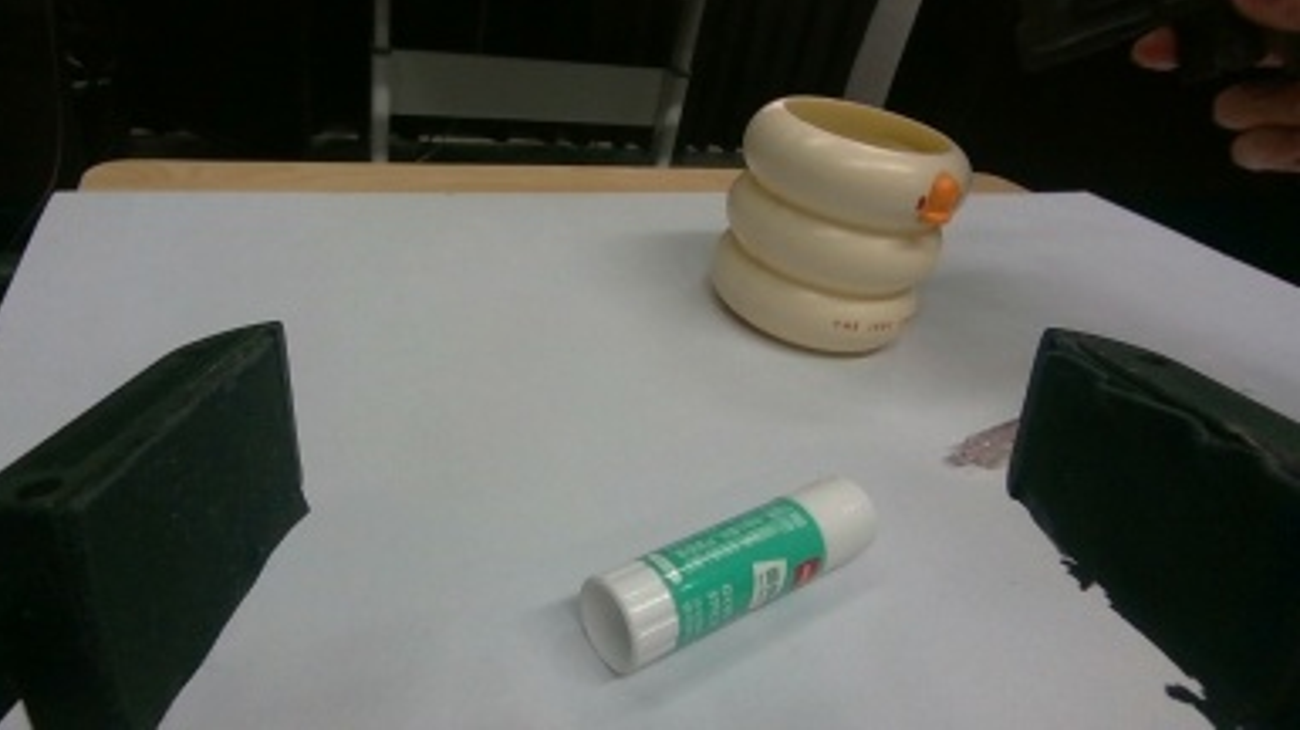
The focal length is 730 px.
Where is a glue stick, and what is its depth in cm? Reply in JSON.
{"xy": [707, 579], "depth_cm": 19.2}
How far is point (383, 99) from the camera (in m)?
1.70
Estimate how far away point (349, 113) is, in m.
1.89
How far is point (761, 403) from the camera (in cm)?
30.6
